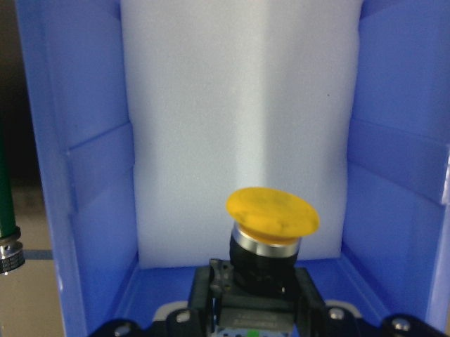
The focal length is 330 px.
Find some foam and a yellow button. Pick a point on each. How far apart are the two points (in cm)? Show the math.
Foam: pixel (241, 86), depth ≈ 24.8 cm
Yellow button: pixel (272, 215), depth ≈ 14.0 cm
Offset across the image ≈ 8.3 cm
Depth offset = 24.8 - 14.0 = 10.8 cm
Total distance = sqrt(offset across the image^2 + depth offset^2) = sqrt(8.3^2 + 10.8^2) = 13.6 cm
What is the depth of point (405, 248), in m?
0.20
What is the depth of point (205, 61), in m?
0.24
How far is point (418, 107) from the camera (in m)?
0.18
